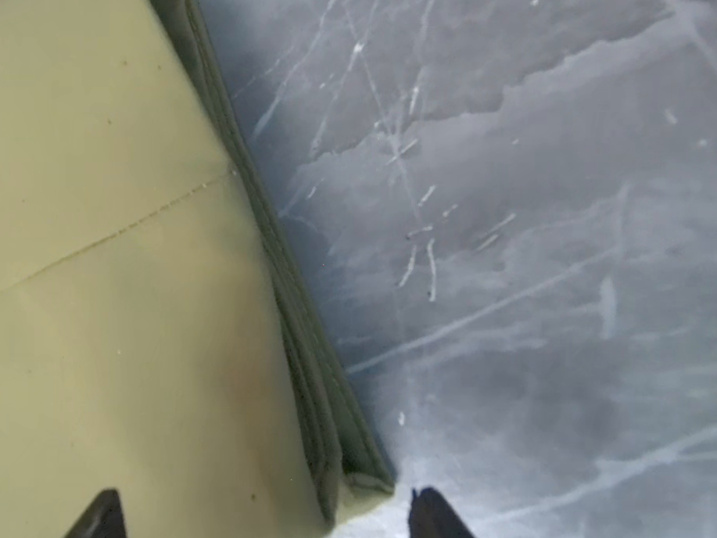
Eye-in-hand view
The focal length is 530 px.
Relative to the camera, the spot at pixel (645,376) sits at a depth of 118 mm.
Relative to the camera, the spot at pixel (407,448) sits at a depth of 133 mm.
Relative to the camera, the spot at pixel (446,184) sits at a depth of 124 mm.
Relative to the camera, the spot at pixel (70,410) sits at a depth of 141 mm.
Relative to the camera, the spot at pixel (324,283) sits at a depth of 134 mm.
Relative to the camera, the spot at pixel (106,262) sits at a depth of 128 mm.
